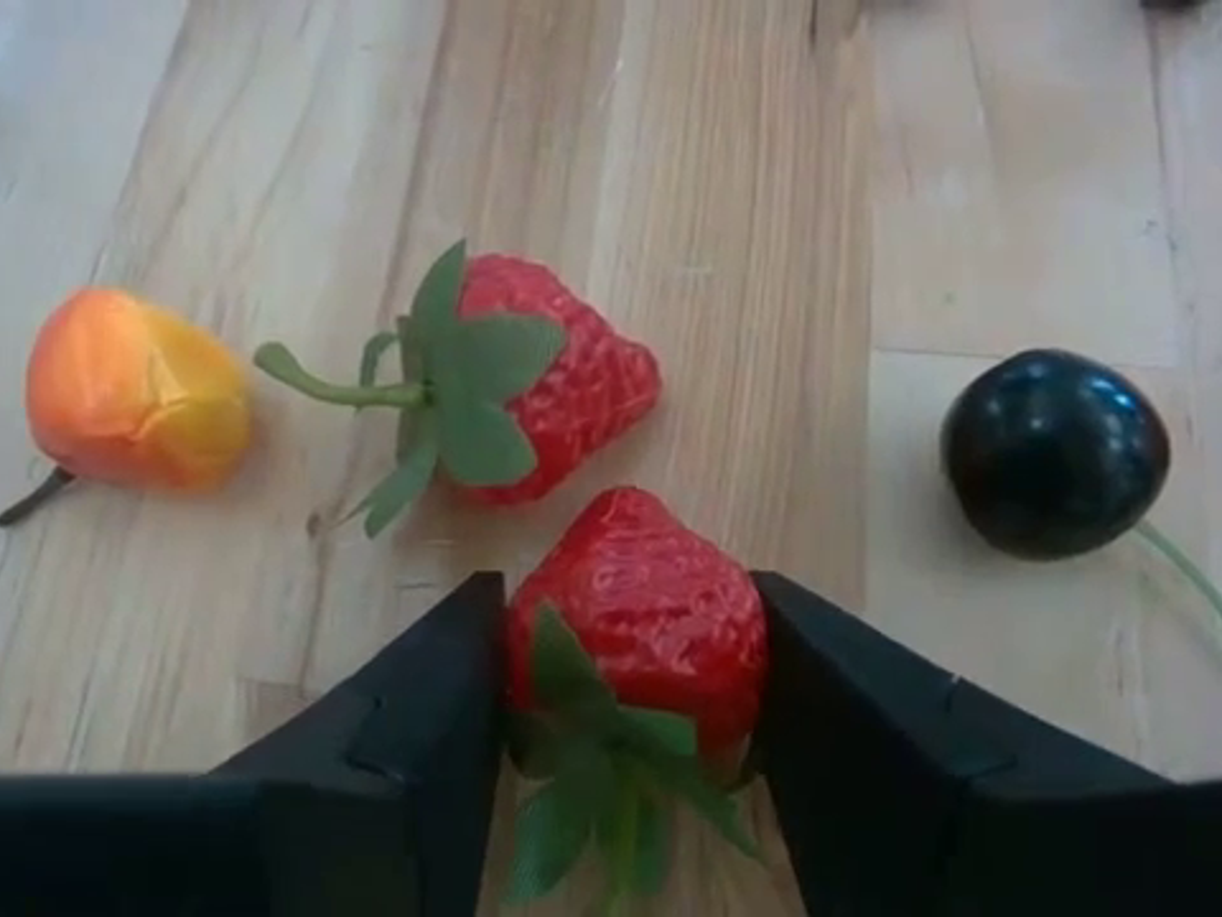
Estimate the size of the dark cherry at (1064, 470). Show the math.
Physical size ≈ 2.4 cm
Edge pixels: (1008, 358), (1102, 547)
Size in pixels = sqrt((1102 - 1008)^2 + (547 - 358)^2) = 211 px
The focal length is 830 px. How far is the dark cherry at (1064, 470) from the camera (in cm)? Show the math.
Depth = focal length * physical size / size in pixels = 830 * 2.4 / 211 = 9.4 cm
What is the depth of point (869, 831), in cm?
7.0
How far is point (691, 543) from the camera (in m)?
0.093
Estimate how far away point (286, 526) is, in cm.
12.2
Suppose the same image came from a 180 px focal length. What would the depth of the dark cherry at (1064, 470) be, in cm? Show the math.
Depth = focal length * physical size / size in pixels = 180 * 2.4 / 211 = 2.0 cm
